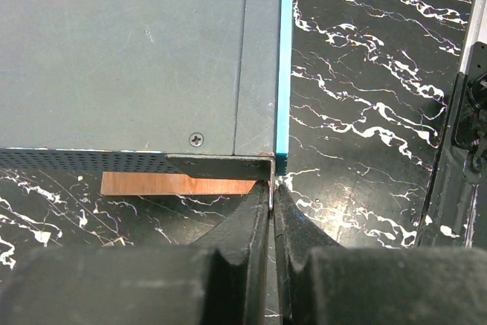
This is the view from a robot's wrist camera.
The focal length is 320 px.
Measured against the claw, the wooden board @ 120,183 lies left.
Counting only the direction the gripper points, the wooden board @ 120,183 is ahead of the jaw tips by 14 centimetres.
